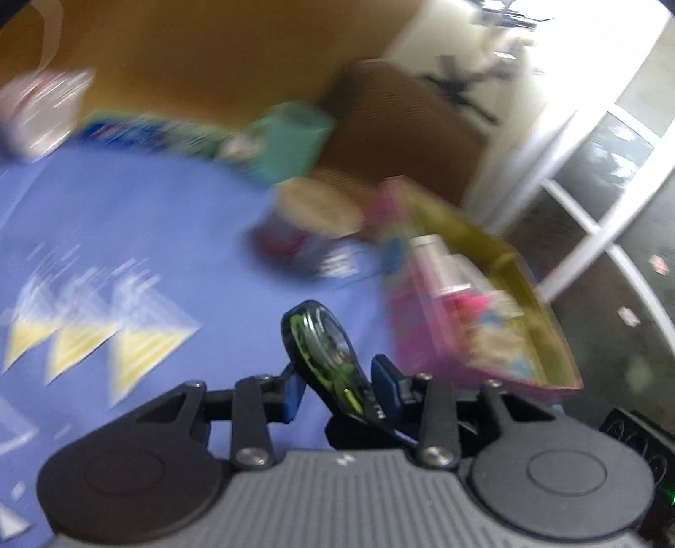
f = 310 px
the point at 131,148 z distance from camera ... 11.8 in
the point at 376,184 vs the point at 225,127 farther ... the point at 376,184
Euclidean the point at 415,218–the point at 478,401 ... 17.8 in
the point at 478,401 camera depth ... 3.5 in
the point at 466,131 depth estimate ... 21.0 in
